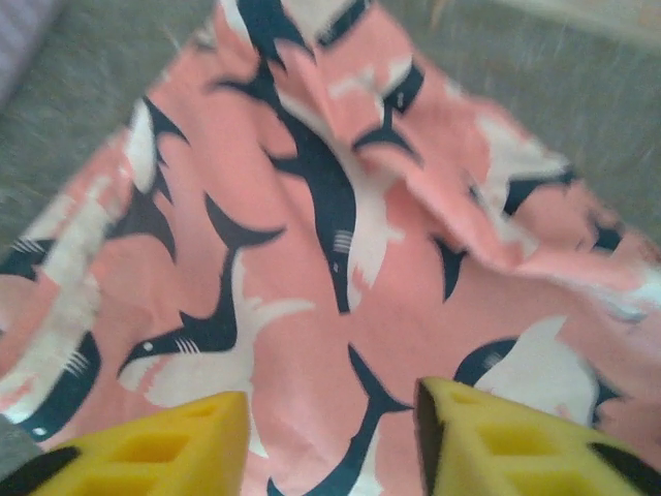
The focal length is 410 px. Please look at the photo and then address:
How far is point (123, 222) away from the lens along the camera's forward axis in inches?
8.95

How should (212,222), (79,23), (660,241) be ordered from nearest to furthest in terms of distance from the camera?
(212,222) → (79,23) → (660,241)

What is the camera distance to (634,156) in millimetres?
321

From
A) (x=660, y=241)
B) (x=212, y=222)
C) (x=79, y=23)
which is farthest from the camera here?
(x=660, y=241)

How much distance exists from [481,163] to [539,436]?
24.1 centimetres

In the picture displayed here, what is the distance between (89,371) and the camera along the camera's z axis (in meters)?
0.199

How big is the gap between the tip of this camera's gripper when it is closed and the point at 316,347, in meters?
0.113

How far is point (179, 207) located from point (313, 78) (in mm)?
111

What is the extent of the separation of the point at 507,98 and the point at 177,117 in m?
0.235

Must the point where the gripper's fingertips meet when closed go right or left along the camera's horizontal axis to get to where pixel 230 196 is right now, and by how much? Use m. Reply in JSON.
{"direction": "left", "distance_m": 0.051}

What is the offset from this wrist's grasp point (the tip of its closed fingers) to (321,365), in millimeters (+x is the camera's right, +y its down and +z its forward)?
(-3, 24, 110)

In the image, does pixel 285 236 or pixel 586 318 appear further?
pixel 586 318

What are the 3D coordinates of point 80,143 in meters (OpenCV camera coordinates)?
(-0.147, -0.064, 0.242)

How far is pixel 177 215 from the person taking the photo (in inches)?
8.61

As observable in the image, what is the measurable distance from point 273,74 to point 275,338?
0.162 m

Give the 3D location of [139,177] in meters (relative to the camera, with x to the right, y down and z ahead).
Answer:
(-0.101, -0.039, 0.220)

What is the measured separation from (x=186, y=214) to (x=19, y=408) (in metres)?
0.114

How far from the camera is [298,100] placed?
10.01 inches

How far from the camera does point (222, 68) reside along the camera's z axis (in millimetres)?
250

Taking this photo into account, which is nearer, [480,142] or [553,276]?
[553,276]

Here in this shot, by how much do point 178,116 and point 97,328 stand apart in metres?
0.120

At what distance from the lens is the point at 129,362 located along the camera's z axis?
21.6 centimetres

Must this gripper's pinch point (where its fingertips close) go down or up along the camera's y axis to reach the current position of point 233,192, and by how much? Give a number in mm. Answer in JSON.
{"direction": "up", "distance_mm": 65}

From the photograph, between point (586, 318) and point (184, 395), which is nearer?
point (184, 395)

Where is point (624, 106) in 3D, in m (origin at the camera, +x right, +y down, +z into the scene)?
(0.239, -0.114, 0.322)

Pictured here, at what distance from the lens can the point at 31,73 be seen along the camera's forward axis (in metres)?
0.239

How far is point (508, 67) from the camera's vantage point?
0.304m
